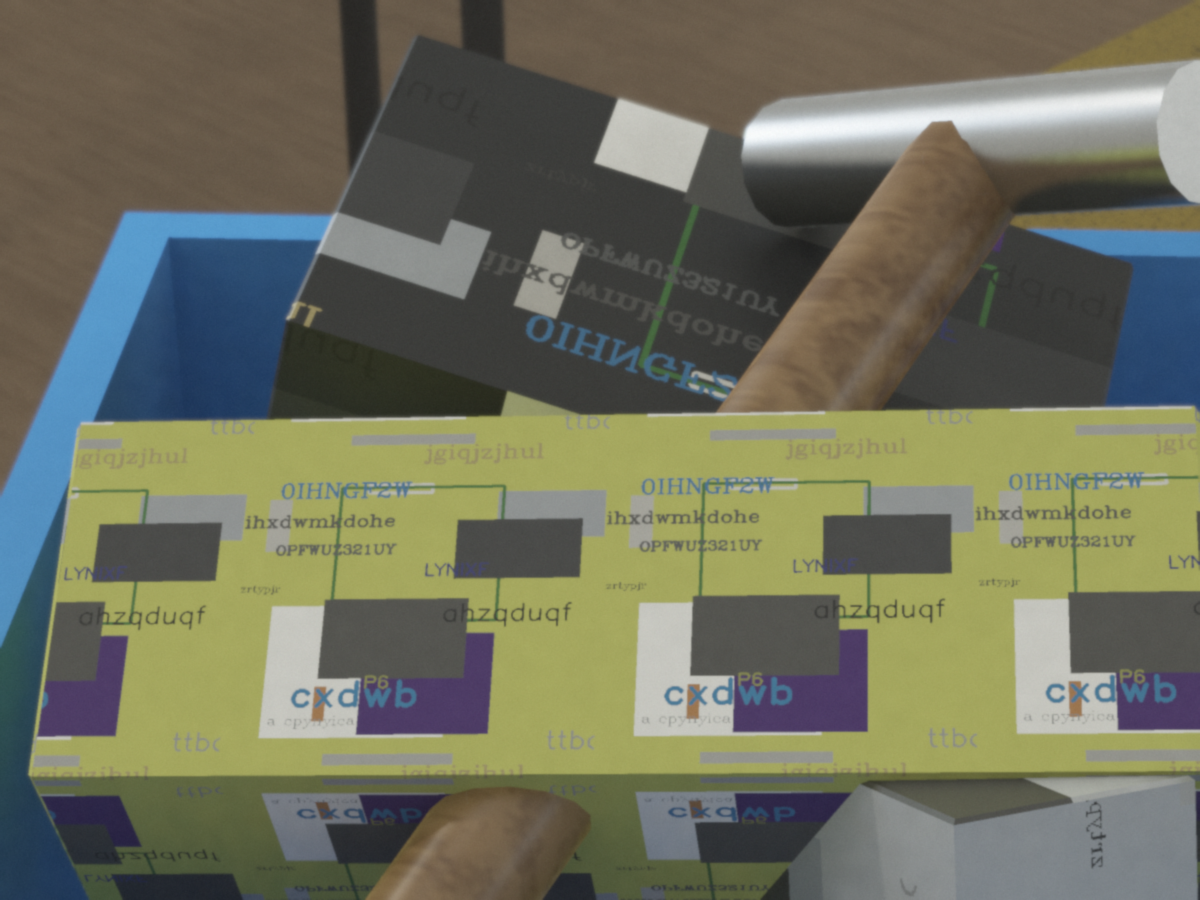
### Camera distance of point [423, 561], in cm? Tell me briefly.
Roughly 65 cm from the viewpoint.

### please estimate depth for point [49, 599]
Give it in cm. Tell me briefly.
Close to 74 cm.

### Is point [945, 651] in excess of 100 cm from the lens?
no

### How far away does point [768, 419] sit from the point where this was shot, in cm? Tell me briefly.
The depth is 66 cm.

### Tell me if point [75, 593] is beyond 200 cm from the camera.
no

